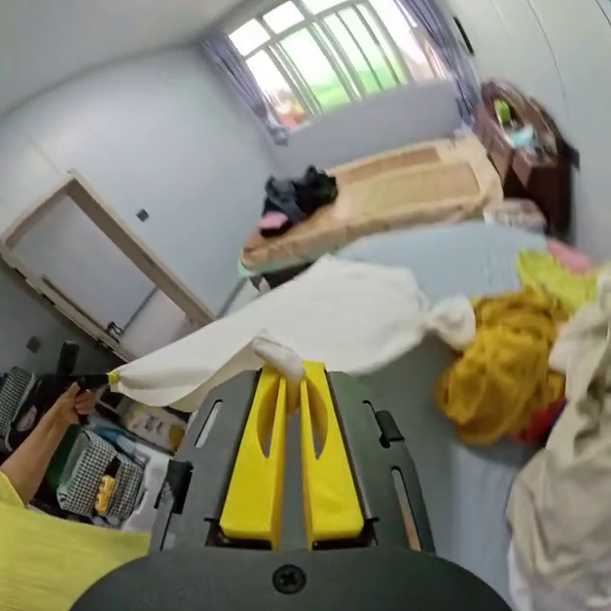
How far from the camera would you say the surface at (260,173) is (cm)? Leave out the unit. 366.6
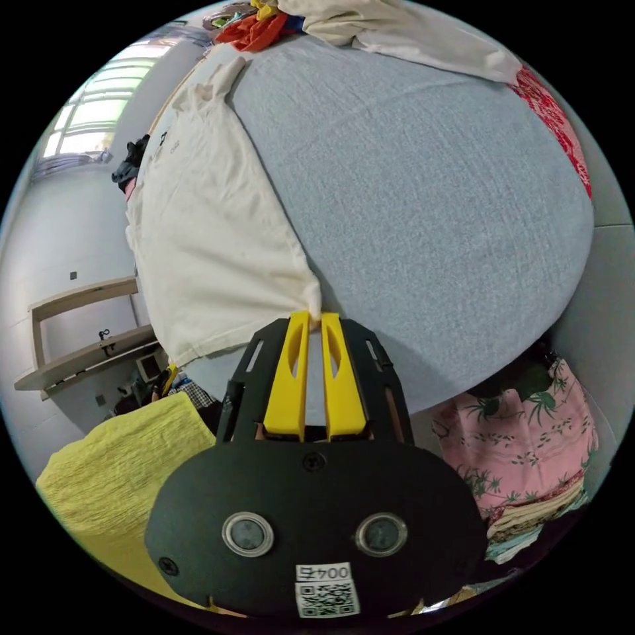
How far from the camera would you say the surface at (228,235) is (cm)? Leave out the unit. 22.0
